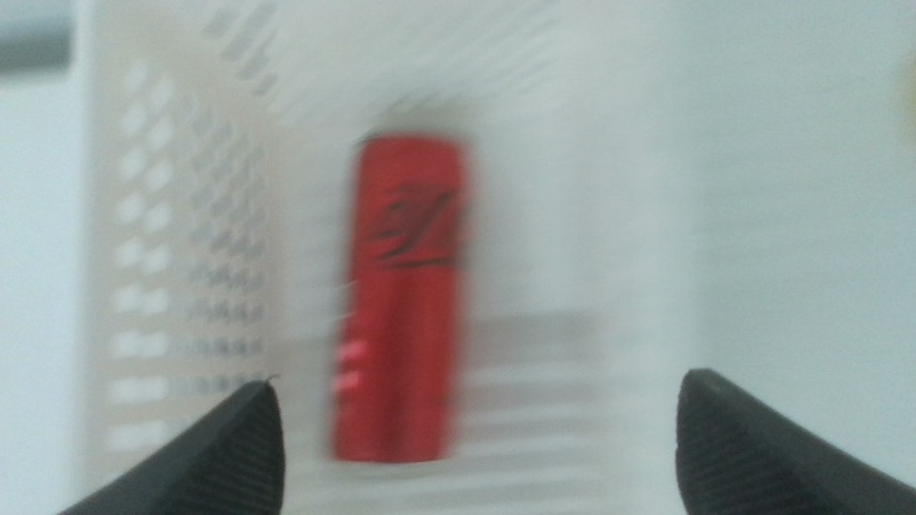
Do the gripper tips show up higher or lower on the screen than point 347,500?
Higher
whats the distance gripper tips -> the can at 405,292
Roughly 12.9 centimeters
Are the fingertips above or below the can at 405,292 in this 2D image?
Below
